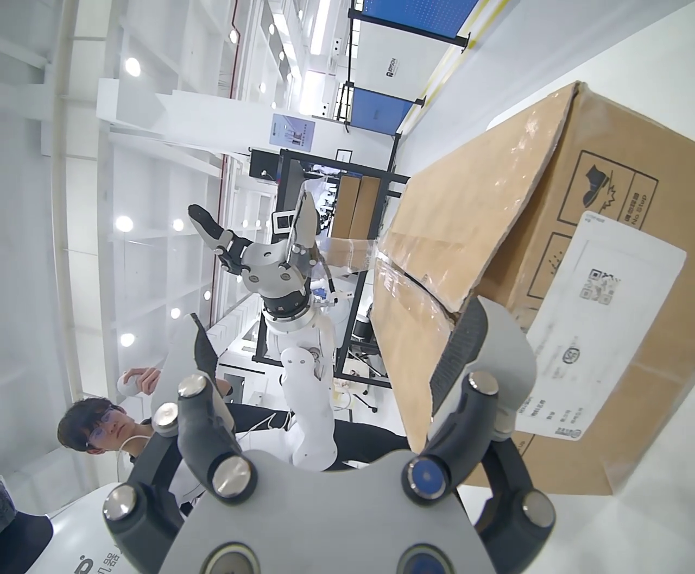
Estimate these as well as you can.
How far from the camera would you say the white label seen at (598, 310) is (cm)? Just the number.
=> 13.9
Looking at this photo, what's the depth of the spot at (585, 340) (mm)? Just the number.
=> 145
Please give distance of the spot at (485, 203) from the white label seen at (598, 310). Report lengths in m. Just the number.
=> 0.086
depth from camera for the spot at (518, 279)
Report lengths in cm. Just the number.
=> 13.7
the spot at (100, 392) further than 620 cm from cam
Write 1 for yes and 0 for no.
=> 0
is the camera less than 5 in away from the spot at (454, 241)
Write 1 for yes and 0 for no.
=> 0
